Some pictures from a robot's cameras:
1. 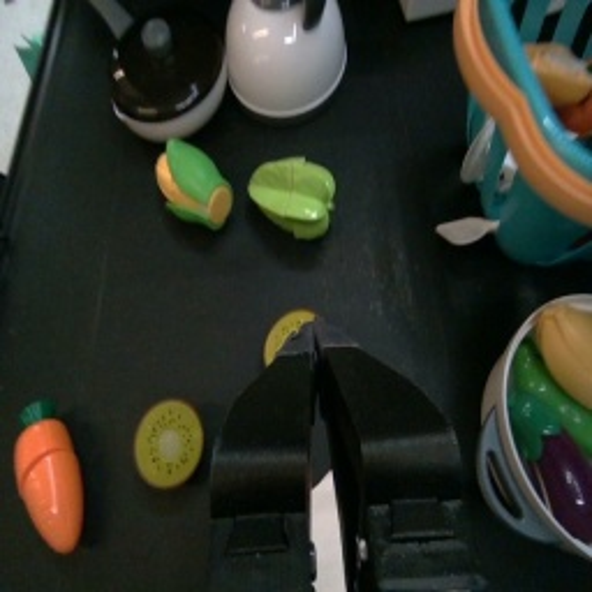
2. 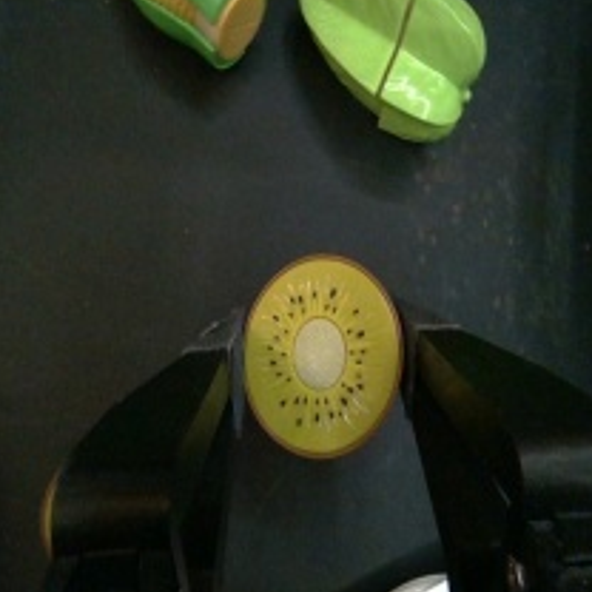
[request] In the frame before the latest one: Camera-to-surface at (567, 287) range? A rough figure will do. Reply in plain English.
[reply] That's 31 centimeters.
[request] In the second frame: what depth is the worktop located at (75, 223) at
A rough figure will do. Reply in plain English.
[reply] Maybe 17 centimeters.
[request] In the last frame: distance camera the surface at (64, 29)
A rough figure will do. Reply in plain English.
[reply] Estimated at 17 centimeters.
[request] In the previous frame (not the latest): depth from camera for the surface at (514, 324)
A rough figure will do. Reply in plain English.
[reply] 30 centimeters from the camera.
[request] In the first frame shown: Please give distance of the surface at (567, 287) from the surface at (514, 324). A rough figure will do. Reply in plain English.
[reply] My estimate is 6 centimeters.
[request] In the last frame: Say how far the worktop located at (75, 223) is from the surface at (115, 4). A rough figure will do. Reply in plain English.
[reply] About 7 centimeters apart.
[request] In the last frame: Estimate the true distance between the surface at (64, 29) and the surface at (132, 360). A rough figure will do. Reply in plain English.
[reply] I get 10 centimeters.
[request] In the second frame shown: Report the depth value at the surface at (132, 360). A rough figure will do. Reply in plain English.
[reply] Around 16 centimeters.
